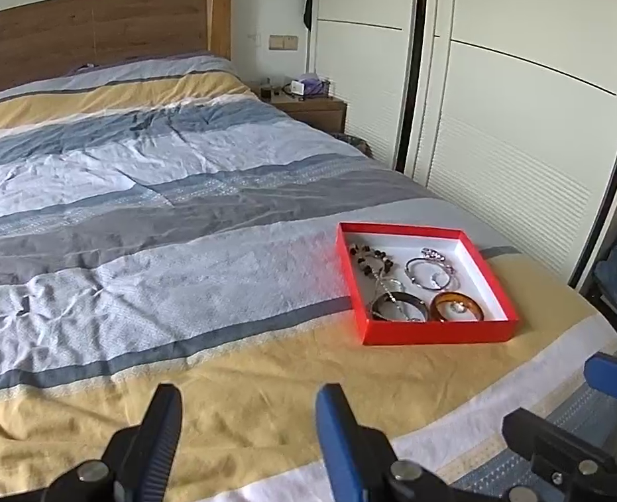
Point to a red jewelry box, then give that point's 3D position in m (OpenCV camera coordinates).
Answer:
(441, 333), at (0.154, 0.091, 0.442)

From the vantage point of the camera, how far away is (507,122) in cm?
122.6

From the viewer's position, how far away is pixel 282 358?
0.411 m

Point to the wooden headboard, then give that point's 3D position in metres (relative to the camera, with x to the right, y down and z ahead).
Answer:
[44,54], at (-1.111, -0.908, 1.362)

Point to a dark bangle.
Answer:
[399,307]

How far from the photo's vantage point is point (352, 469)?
0.079m

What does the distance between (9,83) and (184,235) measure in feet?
5.011

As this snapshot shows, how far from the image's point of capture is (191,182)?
2.457 feet

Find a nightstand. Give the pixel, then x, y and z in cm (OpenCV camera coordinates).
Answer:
[309, 107], at (1.8, -69.0, 187.8)

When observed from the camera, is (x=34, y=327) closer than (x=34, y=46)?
Yes

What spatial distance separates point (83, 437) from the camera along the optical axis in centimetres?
29.3

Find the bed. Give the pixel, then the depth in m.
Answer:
(57,266), 0.490 m

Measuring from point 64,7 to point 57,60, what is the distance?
25.2cm

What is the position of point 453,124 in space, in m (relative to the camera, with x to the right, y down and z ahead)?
(0.564, -0.486, 1.444)

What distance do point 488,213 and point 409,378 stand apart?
3.852 feet

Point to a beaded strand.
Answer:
(368, 259)

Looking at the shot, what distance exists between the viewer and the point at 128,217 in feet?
2.026

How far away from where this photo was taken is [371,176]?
0.839 m

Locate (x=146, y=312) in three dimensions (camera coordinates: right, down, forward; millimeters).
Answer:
(-186, 69, 440)

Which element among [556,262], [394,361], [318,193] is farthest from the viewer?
[556,262]

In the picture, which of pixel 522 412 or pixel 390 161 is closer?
pixel 522 412

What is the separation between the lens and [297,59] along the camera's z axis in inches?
83.55

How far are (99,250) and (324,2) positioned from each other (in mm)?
1923
